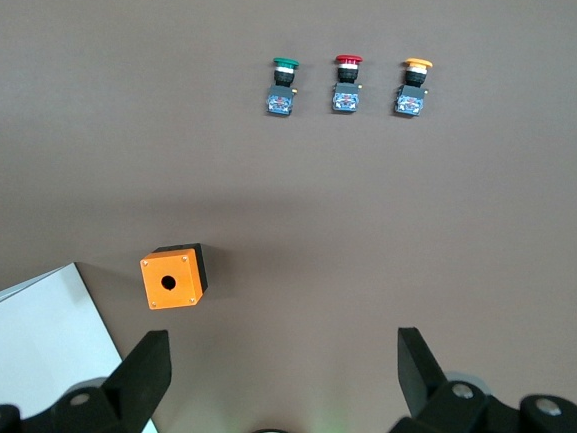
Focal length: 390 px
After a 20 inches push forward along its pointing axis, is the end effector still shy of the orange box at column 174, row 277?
no
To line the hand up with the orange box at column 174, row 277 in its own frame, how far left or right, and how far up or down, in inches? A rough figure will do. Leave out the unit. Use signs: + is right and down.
-7, 4
